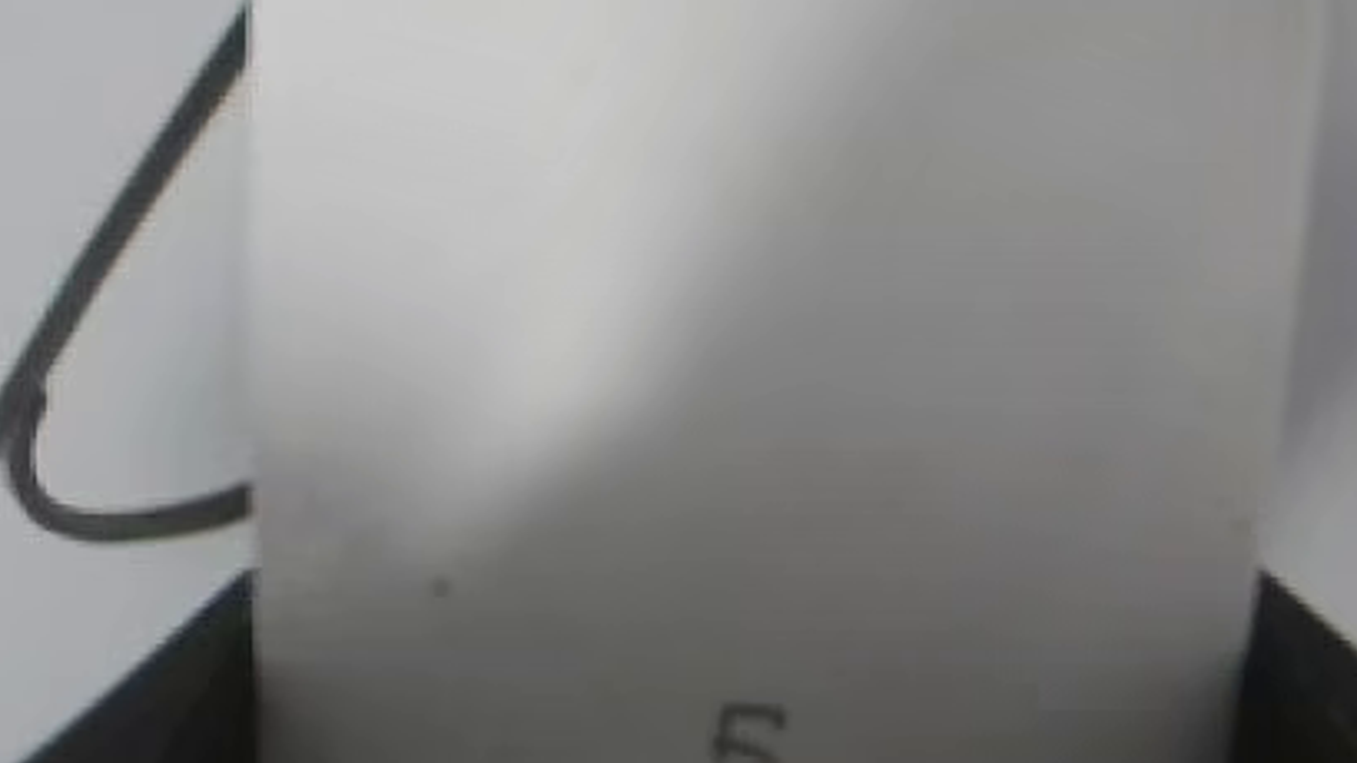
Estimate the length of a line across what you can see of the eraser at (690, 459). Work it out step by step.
Actual size ~ 5.9 cm
Endpoints: (256, 452), (1268, 469)
Apparent size = sqrt((1268 - 256)**2 + (469 - 452)**2) = 1012 px
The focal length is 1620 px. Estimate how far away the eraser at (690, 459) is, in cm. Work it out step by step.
Distance = focal length * actual size / apparent size = 1620 * 5.9 / 1012 = 9.4 cm
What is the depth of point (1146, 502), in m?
0.095
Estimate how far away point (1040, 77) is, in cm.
9.0
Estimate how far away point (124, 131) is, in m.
0.165
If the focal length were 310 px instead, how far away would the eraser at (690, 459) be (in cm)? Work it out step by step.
Distance = focal length * actual size / apparent size = 310 * 5.9 / 1012 = 1.8 cm
